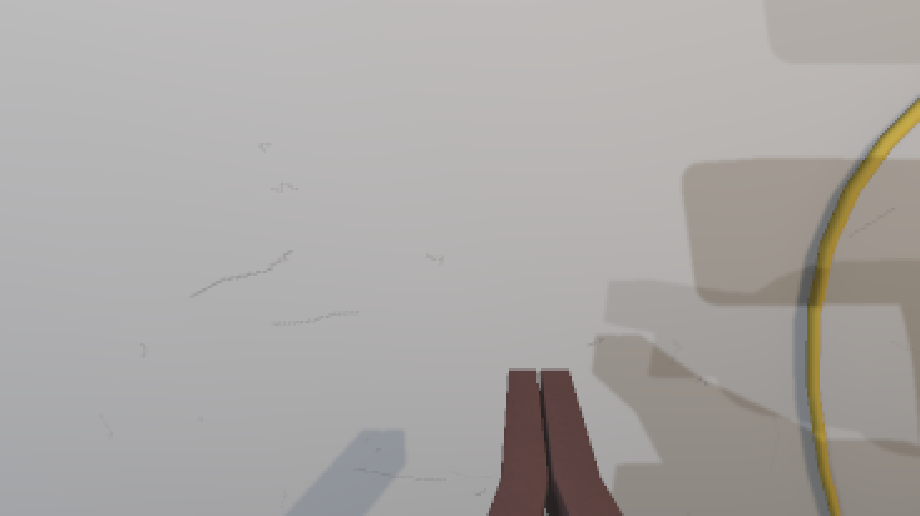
* **the spot at pixel (407, 339) lateral side relative to the gripper:** left
